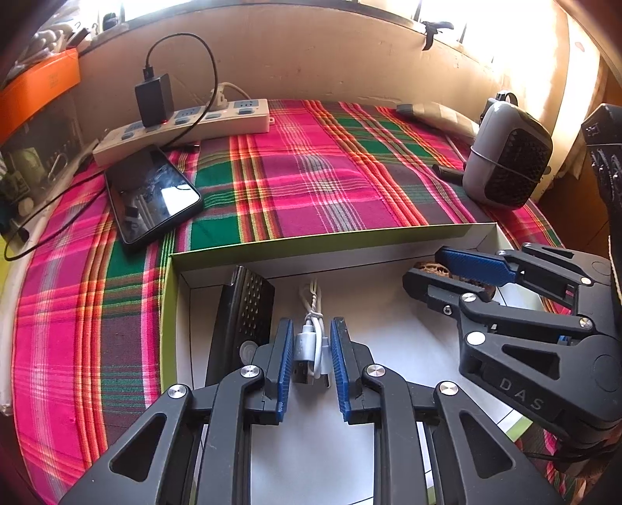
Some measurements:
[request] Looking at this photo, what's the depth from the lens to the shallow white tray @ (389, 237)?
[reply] 13.9 centimeters
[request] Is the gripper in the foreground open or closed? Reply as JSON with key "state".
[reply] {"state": "open"}
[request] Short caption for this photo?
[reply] Robot gripper reaching for a white cable
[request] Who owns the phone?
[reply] Can't tell from the photo
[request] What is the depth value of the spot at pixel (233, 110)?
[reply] 24.9 centimeters
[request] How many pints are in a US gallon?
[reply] 8 pints
